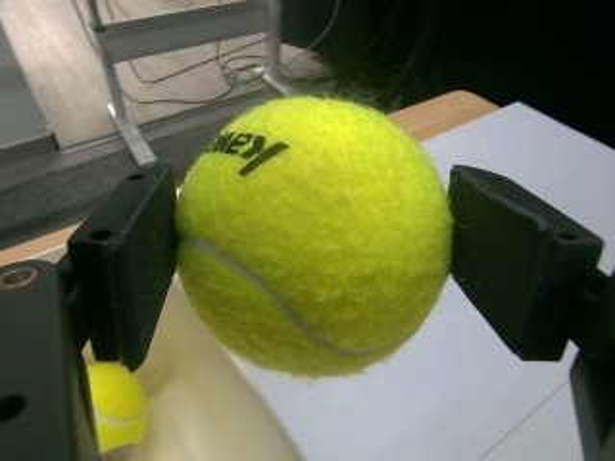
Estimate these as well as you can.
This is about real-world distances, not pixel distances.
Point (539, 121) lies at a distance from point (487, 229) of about 647 millimeters.
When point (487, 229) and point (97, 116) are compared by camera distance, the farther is point (97, 116).
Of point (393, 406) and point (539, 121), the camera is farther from point (539, 121).
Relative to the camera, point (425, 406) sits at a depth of 314 millimeters.
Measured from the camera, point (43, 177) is 1504 millimeters away.
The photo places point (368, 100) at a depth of 2045 millimeters.
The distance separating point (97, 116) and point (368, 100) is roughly 1269 millimeters.
